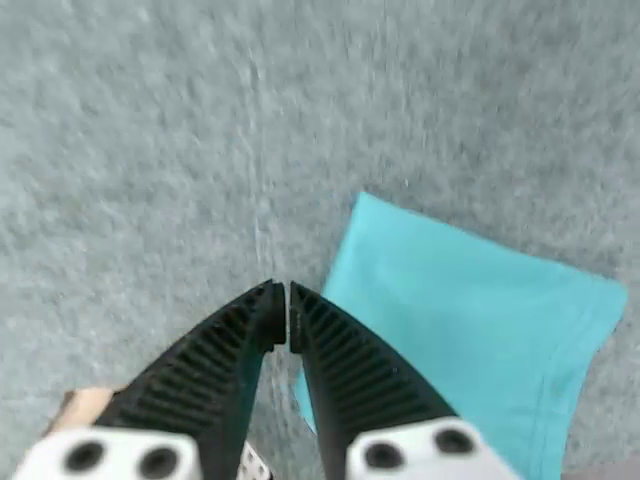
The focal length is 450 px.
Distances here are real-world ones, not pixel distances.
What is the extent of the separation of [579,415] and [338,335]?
273 mm

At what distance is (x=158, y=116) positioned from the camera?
24.0 centimetres

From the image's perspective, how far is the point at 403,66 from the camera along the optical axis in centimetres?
24.6

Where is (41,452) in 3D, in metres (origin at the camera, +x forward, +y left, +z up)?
(0.072, 0.043, -0.035)

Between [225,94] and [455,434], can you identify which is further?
[225,94]

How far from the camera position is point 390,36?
0.794 feet

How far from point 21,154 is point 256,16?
0.142 metres

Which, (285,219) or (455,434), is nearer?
(455,434)

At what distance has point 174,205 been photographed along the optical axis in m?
0.249

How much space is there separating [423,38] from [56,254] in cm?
23.0

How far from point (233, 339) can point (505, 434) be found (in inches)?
9.36

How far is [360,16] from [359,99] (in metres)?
0.042

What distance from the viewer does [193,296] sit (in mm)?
260

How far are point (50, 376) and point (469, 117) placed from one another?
27.9cm

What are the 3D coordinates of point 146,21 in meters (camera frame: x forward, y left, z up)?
(0.230, 0.085, 0.107)

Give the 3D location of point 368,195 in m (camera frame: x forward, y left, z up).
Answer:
(0.256, -0.030, 0.021)

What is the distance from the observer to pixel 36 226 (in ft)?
0.804

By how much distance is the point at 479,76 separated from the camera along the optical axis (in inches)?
9.86

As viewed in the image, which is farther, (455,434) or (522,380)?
(522,380)

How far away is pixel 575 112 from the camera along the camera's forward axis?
0.852 feet

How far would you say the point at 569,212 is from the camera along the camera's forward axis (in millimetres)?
271
